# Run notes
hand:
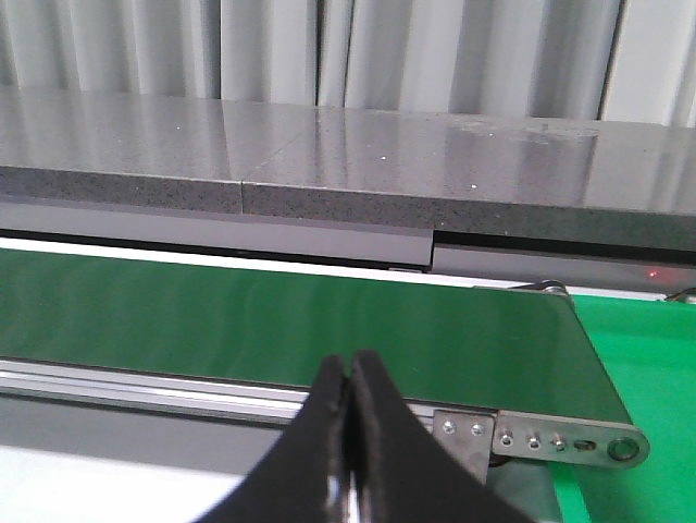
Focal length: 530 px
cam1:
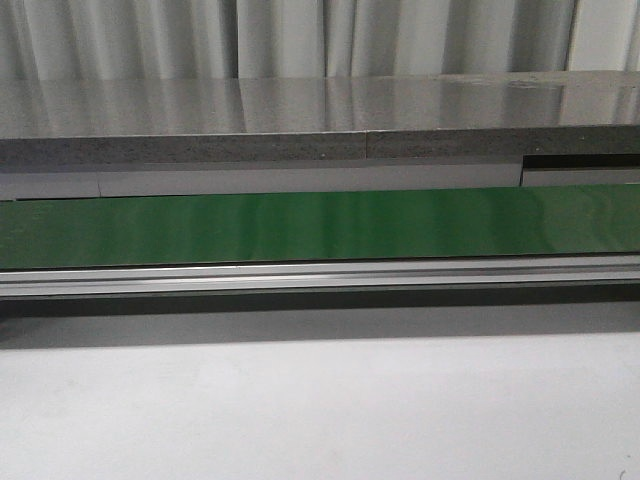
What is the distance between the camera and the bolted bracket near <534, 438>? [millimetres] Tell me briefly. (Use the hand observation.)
Roughly 300 mm from the viewpoint.

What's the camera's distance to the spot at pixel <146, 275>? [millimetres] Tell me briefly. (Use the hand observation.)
444 mm, roughly.

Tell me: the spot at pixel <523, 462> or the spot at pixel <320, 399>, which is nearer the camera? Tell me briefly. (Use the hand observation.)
The spot at pixel <320, 399>, by the look of it.

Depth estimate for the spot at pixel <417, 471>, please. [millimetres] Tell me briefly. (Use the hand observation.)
71 mm or so.

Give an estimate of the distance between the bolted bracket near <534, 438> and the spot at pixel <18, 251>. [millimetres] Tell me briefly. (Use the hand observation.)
~444 mm

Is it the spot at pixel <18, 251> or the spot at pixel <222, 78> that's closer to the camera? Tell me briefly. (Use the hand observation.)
That would be the spot at pixel <18, 251>.

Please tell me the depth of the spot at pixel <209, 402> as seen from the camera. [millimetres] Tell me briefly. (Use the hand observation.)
It's 324 mm away.

